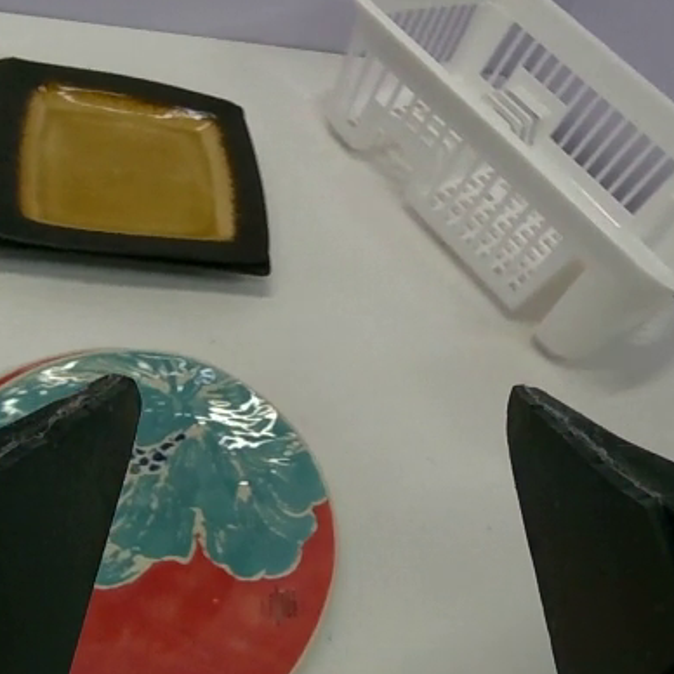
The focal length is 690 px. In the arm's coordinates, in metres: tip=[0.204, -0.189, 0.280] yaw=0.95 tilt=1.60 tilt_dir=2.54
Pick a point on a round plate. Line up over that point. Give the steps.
Round plate: pixel (212, 584)
Spot straight below the gripper: (126, 669)
Error right in the image: about 0.036 m
Error up in the image: about 0.046 m
Image right, in the arm's axes = (cos(yaw), sin(yaw)) = (cos(0.95), sin(0.95)) = (0.582, 0.813)
Image up, in the arm's axes = (-sin(yaw), cos(yaw)) = (-0.813, 0.582)
Move = error right * image right + error up * image up = 0.036 * (0.582, 0.813) + 0.046 * (-0.813, 0.582) = (-0.016, 0.056) m
Goal = tip + move = (0.204, -0.189) + (-0.016, 0.056) = (0.188, -0.133) m
Length of the move = sqrt((-0.016)^2 + 0.056^2) = 0.058 m
Lined up before the move (within 0.02 m)? 0.058 >= 0.02, so no
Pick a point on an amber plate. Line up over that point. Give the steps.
Amber plate: pixel (99, 165)
Spot straight below the gripper: (126, 669)
Error right in the image: about -0.095 m
Error up in the image: about 0.340 m
Image right, in the arm's axes = (cos(yaw), sin(yaw)) = (cos(0.95), sin(0.95)) = (0.582, 0.813)
Image up, in the arm's axes = (-sin(yaw), cos(yaw)) = (-0.813, 0.582)
Move = error right * image right + error up * image up = -0.095 * (0.582, 0.813) + 0.340 * (-0.813, 0.582) = (-0.332, 0.121) m
Goal = tip + move = (0.204, -0.189) + (-0.332, 0.121) = (-0.128, -0.068) m
Length of the move = sqrt((-0.332)^2 + 0.121^2) = 0.353 m
Lined up before the move (within 0.02 m)? 0.353 >= 0.02, so no
